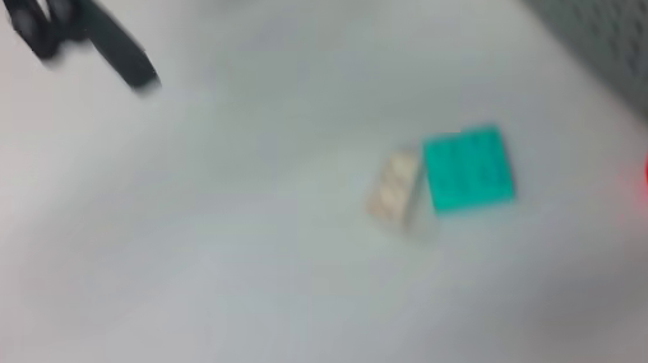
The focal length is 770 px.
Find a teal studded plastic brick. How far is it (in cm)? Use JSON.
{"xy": [468, 164], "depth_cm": 31.3}
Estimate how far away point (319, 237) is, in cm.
32.7
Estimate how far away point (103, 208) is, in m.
0.364
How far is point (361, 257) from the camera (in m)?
0.317
